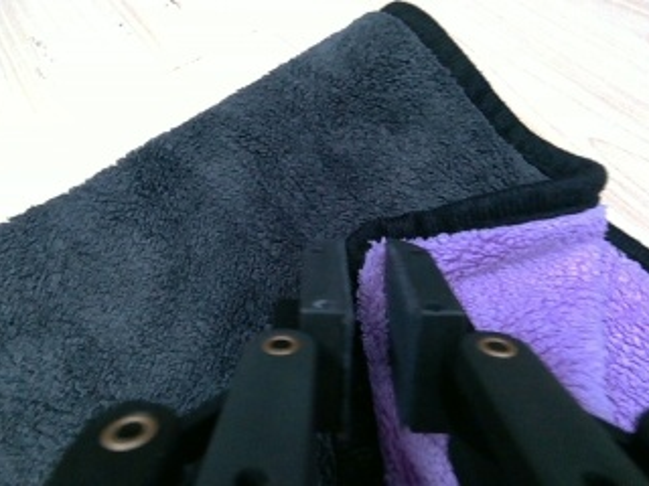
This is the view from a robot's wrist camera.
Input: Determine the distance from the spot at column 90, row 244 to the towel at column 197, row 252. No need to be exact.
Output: Best guess: 1 inch.
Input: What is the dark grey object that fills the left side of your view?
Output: It is a fluffy cloth with a black edge, like a towel.
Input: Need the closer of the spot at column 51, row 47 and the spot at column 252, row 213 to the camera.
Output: The spot at column 252, row 213 is closest.
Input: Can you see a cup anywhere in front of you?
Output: No, there's no cup in view.
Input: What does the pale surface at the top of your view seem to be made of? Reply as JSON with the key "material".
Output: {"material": "light wood or a wood-look laminate"}
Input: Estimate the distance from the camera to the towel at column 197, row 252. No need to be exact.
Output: It's roughly 5 inches from the lens.
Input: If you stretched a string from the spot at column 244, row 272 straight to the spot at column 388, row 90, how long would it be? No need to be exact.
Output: roughly 3 inches
